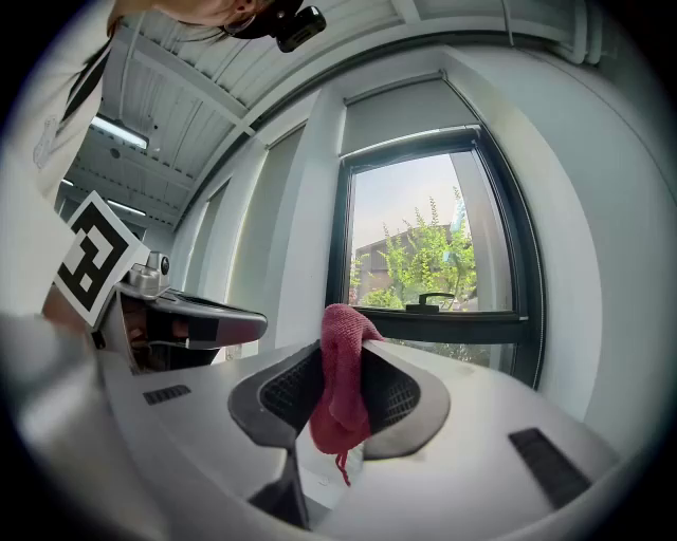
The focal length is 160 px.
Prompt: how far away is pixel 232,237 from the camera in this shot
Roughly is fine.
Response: I'd say 1122 millimetres.

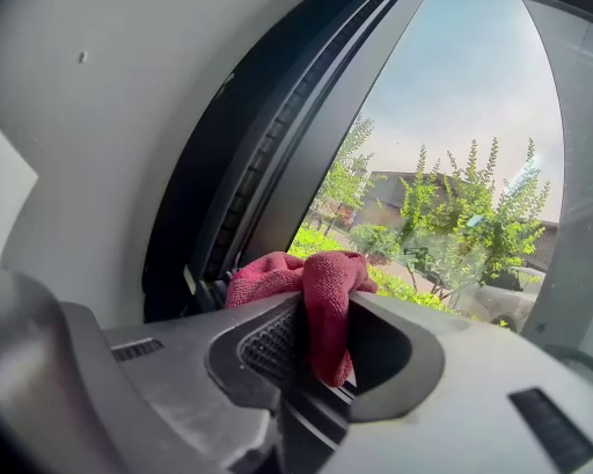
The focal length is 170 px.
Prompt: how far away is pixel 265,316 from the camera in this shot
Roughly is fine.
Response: I'd say 77 millimetres.

